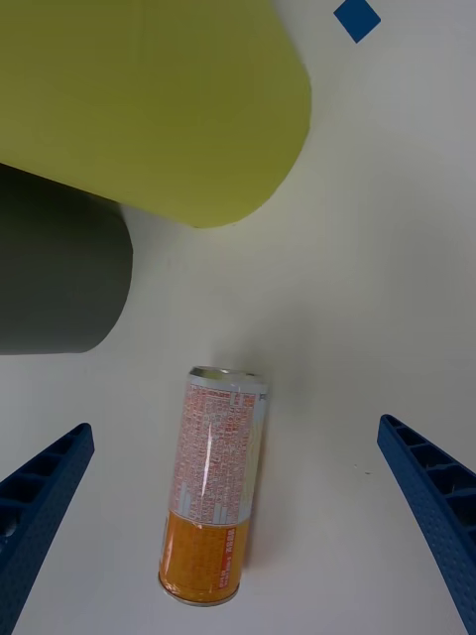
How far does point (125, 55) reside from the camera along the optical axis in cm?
15.8

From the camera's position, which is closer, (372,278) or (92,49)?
(92,49)

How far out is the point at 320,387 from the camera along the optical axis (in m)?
0.244

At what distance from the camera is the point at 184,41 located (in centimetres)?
17.2

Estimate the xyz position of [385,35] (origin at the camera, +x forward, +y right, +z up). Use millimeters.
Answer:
(252, 99, 187)

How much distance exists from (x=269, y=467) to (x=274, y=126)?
220 millimetres

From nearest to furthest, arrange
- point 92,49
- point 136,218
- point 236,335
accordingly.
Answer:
point 92,49 < point 236,335 < point 136,218

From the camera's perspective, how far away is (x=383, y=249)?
0.233 m

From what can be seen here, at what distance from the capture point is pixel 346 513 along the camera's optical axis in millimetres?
224

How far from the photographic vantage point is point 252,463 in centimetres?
23.9

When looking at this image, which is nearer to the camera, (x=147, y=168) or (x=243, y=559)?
(x=147, y=168)

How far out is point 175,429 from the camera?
0.308 meters

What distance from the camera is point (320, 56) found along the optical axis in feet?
0.916

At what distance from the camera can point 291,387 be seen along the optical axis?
255 mm

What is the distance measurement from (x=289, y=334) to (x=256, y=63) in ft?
0.530

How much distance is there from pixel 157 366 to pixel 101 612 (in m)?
0.215

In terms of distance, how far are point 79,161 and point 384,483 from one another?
0.773ft

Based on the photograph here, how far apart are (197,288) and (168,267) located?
0.042 meters

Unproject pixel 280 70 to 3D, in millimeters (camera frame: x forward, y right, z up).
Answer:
(236, 28, 153)

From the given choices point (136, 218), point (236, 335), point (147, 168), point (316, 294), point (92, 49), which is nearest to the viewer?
point (92, 49)

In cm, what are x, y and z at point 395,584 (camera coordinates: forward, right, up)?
(20.4, 8.5, -14.0)

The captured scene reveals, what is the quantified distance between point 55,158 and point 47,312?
15.2 cm

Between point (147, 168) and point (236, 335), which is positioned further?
point (236, 335)
